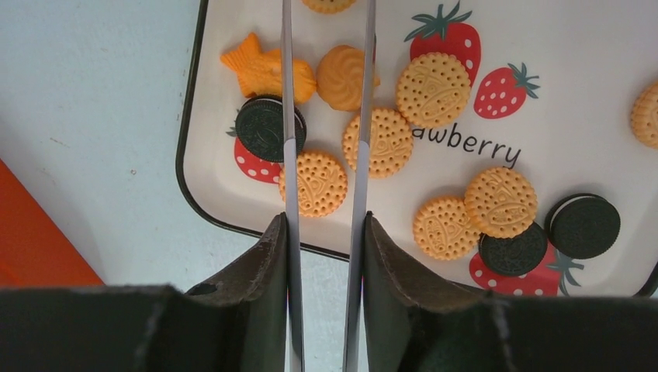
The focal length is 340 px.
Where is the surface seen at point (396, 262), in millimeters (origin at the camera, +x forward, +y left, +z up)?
(94, -18, -21)

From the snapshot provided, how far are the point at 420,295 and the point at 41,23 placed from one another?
0.986ft

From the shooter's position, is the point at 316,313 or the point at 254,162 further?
the point at 316,313

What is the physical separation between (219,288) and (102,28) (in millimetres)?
241

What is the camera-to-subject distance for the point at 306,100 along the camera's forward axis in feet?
0.706

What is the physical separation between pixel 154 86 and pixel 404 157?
0.599 ft

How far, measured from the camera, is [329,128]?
0.233 m

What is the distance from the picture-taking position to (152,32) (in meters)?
0.225

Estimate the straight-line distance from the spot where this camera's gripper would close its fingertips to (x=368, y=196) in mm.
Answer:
100

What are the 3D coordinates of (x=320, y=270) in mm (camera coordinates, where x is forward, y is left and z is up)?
(266, 9, -67)

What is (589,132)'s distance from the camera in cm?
22.7

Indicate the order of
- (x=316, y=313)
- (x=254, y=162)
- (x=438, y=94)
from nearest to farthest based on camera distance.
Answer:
1. (x=438, y=94)
2. (x=254, y=162)
3. (x=316, y=313)

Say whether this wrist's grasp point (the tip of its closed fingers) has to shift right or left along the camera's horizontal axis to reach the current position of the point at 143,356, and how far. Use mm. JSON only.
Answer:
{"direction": "left", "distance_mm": 18}

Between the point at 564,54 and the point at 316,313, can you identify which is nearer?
the point at 564,54

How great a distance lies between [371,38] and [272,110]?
0.078 meters

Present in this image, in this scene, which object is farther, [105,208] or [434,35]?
[105,208]

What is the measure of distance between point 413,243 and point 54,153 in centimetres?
28.0

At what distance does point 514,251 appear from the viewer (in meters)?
0.237

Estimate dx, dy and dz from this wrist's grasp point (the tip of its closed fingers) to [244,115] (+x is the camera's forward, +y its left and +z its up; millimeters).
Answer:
(62, 54, 62)

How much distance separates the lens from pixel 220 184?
24.8 cm

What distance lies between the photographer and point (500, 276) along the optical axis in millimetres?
252

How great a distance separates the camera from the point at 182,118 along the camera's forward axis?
0.729 ft

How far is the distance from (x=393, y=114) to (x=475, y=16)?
80 mm

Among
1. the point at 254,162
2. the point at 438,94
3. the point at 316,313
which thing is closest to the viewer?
the point at 438,94

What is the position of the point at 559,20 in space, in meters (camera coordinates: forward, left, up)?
(0.210, -0.145, 0.105)

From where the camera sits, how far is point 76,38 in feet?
0.750

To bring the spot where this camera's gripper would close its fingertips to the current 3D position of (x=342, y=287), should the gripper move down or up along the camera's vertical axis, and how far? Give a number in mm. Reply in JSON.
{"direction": "down", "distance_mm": 65}
